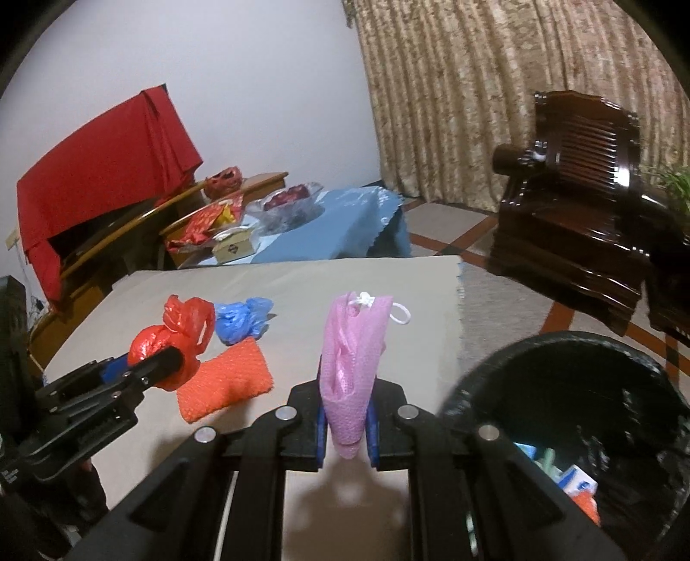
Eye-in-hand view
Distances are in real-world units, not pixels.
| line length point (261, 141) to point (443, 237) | 1472 millimetres |
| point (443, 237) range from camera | 1601 millimetres |
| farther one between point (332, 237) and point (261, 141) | Point (261, 141) |
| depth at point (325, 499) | 193 millimetres |
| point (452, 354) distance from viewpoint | 314 millimetres |
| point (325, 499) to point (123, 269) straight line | 1574 millimetres |
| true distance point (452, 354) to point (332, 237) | 446 millimetres |
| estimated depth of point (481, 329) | 938 millimetres |
